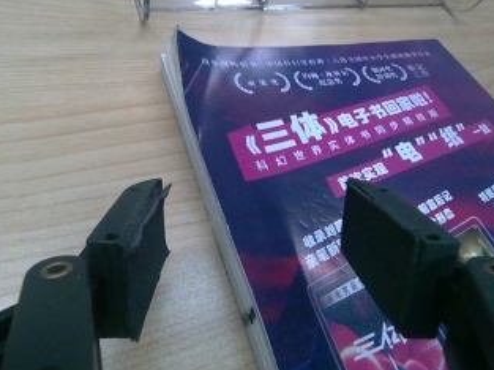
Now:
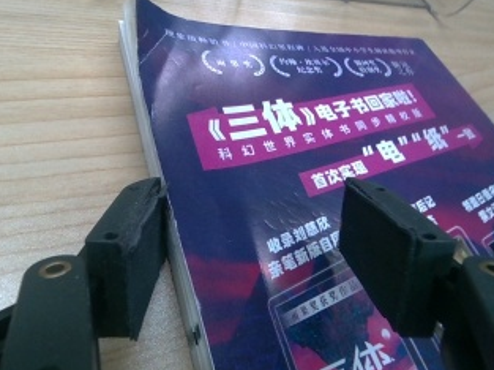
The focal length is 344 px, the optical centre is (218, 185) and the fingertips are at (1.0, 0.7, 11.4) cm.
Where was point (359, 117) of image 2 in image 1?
[378, 122]
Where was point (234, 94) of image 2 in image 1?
[265, 111]
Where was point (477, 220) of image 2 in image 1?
[493, 210]
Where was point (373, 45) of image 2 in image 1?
[388, 50]
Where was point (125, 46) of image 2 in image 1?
[169, 77]
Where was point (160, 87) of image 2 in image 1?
[203, 112]
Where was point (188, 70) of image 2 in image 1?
[224, 93]
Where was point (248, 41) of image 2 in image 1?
[273, 61]
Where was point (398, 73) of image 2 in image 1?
[414, 76]
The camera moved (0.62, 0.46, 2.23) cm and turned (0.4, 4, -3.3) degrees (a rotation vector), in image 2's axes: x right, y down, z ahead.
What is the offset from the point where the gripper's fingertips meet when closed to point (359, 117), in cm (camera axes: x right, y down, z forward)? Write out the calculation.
In image 1: (378, 122)
Lens distortion: small
Corrected for the turn = (378, 122) rotated by (-0.4, -4, 3.3) degrees = (353, 135)
Parallax in y = 135 - 117 = 18 px
Pixels from centre = 135 - 185 = -50 px
Depth = (focal length * move down - pixels from centre * move ahead) / parallax = (344 * 0.46 - (-50) * 2.23) / 18 = (158.24 - (-111.5)) / 18 = 269.74 / 18 = 15.0 cm
Right of the camera = (x - centre x) * depth / focal length = (359 - 218) * 15.0 / 344 = 6.1 cm
Down from the camera = (y - centre y) * depth / focal length = (117 - 185) * 15.0 / 344 = -3.0 cm
From the fingertips = (right, down, depth) - fingertips = (6.1, -3.0, 15.0) - (1.0, 0.7, 11.4) = (5.1, -3.7, 3.6) cm
Between the fingers? no
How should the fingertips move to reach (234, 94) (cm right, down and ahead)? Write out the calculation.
In image 1: (265, 111)
Lens distortion: small
Corrected for the turn = (265, 111) rotated by (-0.4, -4, 3.3) degrees = (245, 116)
Parallax in y = 116 - 94 = 22 px
Pixels from centre = 116 - 185 = -69 px
Depth = (focal length * move down - pixels from centre * move ahead) / parallax = (344 * 0.46 - (-69) * 2.23) / 22 = (158.24 - (-153.87)) / 22 = 312.11 / 22 = 14.2 cm
Right of the camera = (x - centre x) * depth / focal length = (234 - 218) * 14.2 / 344 = 0.7 cm
Down from the camera = (y - centre y) * depth / focal length = (94 - 185) * 14.2 / 344 = -3.8 cm
From the fingertips = (right, down, depth) - fingertips = (0.7, -3.8, 14.2) - (1.0, 0.7, 11.4) = (-0.3, -4.5, 2.8) cm
Between the fingers? no
